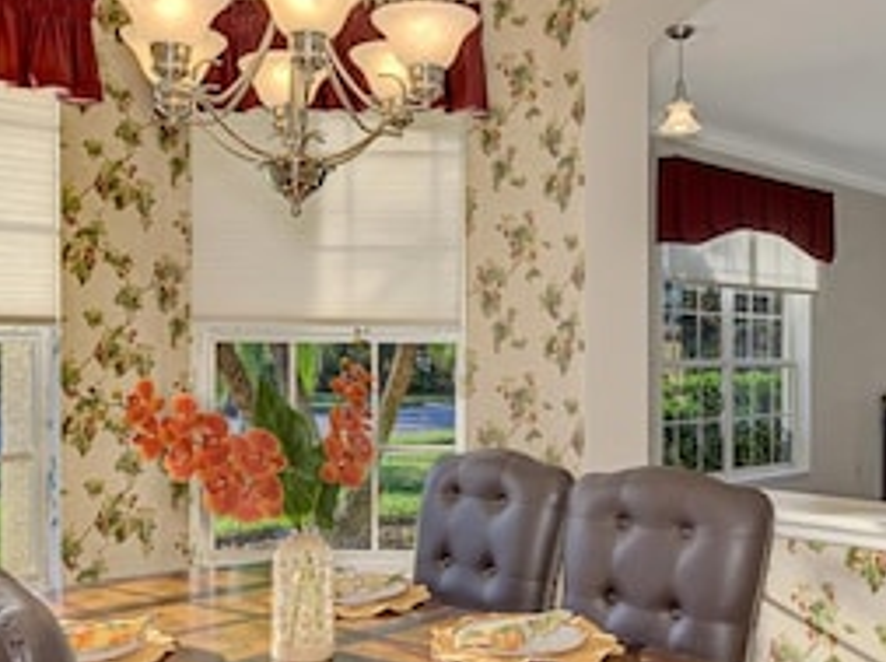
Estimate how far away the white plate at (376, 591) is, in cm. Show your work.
Opposite edges: (334, 581), (409, 581)
True size: about 16.8 cm
Size in the image = 409 - 334 = 75 px
Focal length: about 1060 px
Depth = focal length * true size / size in the image = 1060 * 16.8 / 75 = 237.4 cm
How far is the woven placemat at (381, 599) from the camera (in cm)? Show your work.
Opposite edges: (335, 611), (428, 591)
True size: about 20.9 cm
Size in the image = sqrt((428 - 335)^2 + (611 - 591)^2) = 95 px
Depth = focal length * true size / size in the image = 1060 * 20.9 / 95 = 233.2 cm
